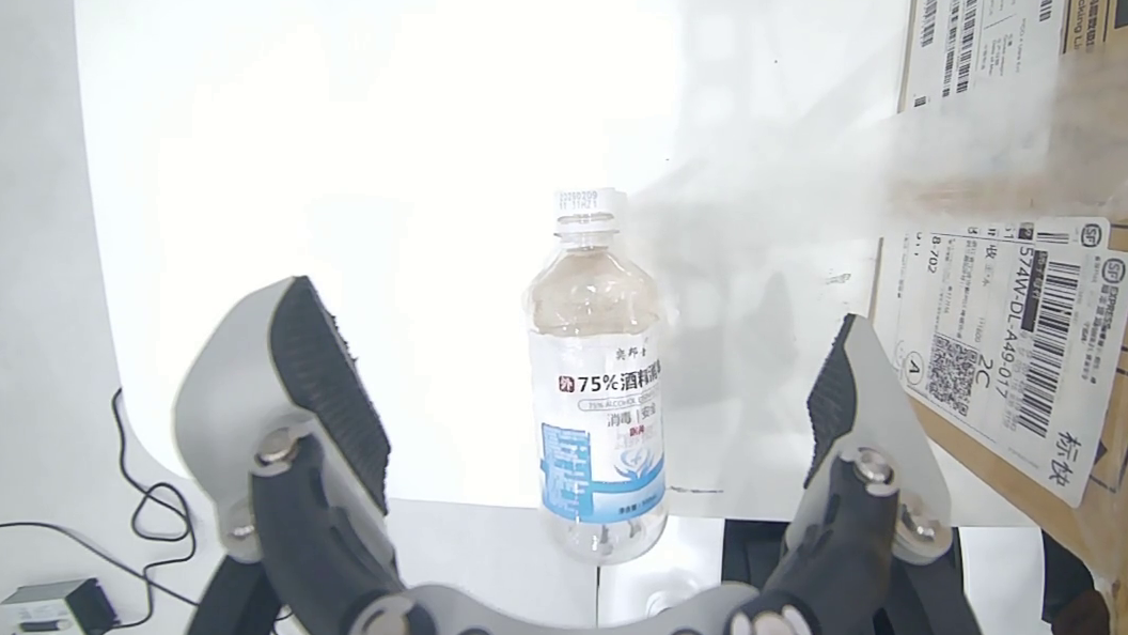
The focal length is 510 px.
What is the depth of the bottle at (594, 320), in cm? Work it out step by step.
True span ≈ 17.1 cm
Endpoints: (588, 190), (607, 563)
Apparent span = √((607 − 588)² + (563 − 190)²) = 373 px
Distance from the camera = focal length × true span ÷ apparent span = 510 × 17.1 ÷ 373 = 23.4 cm
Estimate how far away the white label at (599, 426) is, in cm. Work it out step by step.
True span ≈ 5.6 cm
Endpoints: (536, 430), (661, 424)
Apparent span = √((661 − 536)² + (430 − 424)²) = 125 px
Distance from the camera = focal length × true span ÷ apparent span = 510 × 5.6 ÷ 125 = 22.8 cm
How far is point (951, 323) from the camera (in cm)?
21.0
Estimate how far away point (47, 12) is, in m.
0.864
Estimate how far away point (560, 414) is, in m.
0.222
